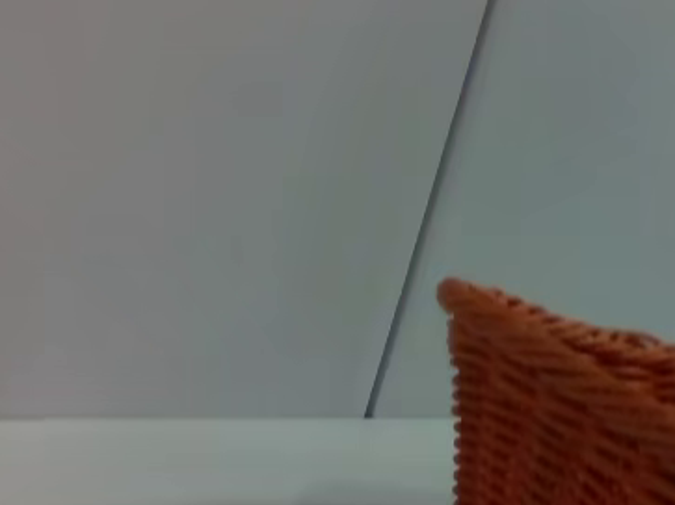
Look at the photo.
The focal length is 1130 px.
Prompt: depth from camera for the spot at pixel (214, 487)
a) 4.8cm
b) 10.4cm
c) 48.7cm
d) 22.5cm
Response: c

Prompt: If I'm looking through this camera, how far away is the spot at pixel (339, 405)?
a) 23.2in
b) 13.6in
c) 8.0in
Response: a

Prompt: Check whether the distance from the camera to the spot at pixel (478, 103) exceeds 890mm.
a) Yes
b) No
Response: b

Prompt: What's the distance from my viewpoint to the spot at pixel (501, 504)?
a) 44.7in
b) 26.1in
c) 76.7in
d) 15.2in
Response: d

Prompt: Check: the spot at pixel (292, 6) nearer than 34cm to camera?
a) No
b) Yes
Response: a

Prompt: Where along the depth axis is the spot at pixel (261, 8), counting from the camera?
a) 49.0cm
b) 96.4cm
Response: a

